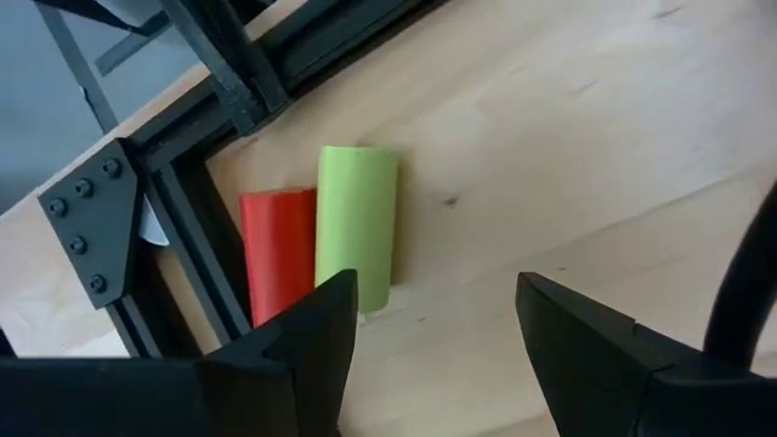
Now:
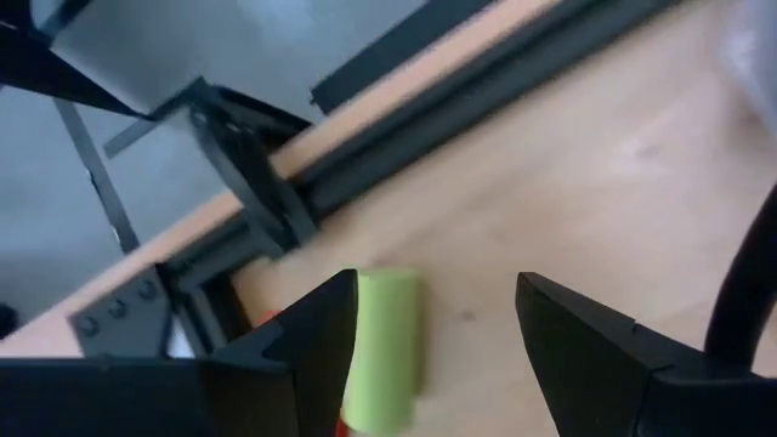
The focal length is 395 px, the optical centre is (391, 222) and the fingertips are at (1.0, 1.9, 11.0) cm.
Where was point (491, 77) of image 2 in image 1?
out of view
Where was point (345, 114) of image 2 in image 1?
out of view
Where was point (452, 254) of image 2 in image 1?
[437, 132]
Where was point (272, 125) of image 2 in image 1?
out of view
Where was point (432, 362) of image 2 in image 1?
[410, 249]
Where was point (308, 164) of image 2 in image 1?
[280, 21]
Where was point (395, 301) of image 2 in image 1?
[374, 184]
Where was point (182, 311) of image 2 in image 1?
[152, 189]
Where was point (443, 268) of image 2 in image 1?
[427, 148]
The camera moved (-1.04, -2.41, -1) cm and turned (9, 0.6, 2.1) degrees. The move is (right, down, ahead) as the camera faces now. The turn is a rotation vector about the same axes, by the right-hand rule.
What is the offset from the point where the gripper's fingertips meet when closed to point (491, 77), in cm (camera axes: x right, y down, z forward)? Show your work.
In image 1: out of view, so can't triangulate
Estimated depth ≈ 14.2 cm
Right of the camera = (x - centre x) * depth / focal length = (491 - 391) * 14.2 / 395 = 3.6 cm
Down from the camera = (y - centre y) * depth / focal length = (77 - 222) * 14.2 / 395 = -5.2 cm
From the fingertips = (right, down, depth) - fingertips = (3.6, -5.2, 14.2) - (1.0, 1.9, 11.0) = (2.6, -7.1, 3.2) cm
If I closed now, would that point be between the fingertips? no
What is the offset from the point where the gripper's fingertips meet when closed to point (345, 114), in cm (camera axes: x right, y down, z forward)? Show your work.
In image 1: out of view, so can't triangulate
Estimated depth ≈ 16.8 cm
Right of the camera = (x - centre x) * depth / focal length = (345 - 391) * 16.8 / 395 = -2.0 cm
Down from the camera = (y - centre y) * depth / focal length = (114 - 222) * 16.8 / 395 = -4.6 cm
From the fingertips = (right, down, depth) - fingertips = (-2.0, -4.6, 16.8) - (1.0, 1.9, 11.0) = (-3.0, -6.5, 5.8) cm
If I closed now, would that point be between the fingertips? no
